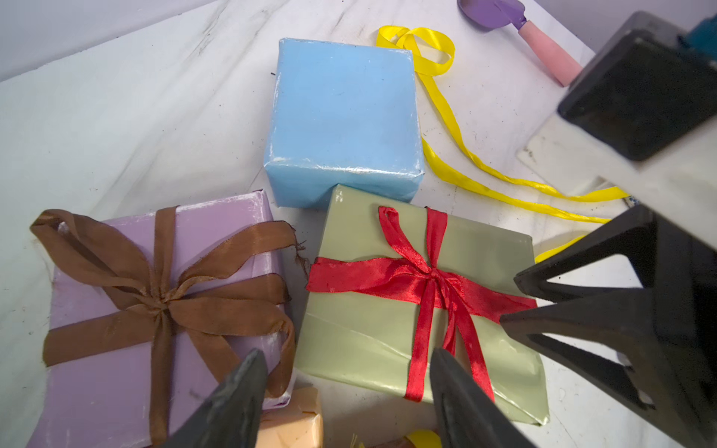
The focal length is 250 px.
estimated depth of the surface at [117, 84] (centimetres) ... 30
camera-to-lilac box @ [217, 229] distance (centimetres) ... 18
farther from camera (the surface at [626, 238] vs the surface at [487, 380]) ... surface at [487, 380]
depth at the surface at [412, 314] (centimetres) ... 18
